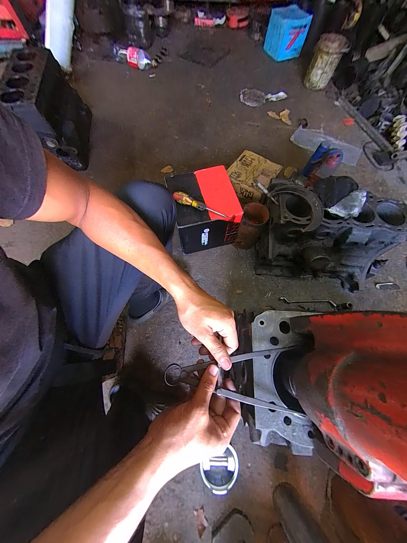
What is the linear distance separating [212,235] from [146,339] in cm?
46.1

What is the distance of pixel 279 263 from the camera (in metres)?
0.709

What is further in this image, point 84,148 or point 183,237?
point 84,148

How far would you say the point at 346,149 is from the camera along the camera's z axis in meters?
1.013

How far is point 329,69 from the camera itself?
41.36 inches

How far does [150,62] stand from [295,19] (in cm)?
97.2

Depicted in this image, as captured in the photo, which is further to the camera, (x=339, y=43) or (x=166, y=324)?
(x=339, y=43)

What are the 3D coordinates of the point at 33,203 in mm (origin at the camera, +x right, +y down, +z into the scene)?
(-189, -76, 201)

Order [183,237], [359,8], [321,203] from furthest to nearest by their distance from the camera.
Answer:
[359,8] → [183,237] → [321,203]

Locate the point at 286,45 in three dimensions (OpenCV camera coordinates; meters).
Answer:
(0.539, -1.464, 1.171)

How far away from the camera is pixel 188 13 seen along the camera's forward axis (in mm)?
1655

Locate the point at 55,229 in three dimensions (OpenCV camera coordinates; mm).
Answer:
(-669, -189, 817)

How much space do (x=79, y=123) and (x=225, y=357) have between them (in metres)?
1.411

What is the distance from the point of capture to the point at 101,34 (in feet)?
4.304

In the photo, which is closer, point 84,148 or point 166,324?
point 166,324

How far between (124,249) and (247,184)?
1.958 ft

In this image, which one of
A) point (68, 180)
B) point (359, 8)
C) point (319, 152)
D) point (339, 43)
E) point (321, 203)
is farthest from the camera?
point (359, 8)

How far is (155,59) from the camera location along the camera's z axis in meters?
1.390

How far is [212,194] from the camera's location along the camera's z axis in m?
0.654

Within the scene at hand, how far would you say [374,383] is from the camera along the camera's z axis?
0.139 m

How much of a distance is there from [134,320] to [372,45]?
2.078 meters

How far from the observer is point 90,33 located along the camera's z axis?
1391 millimetres

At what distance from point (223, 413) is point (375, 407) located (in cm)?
18.6
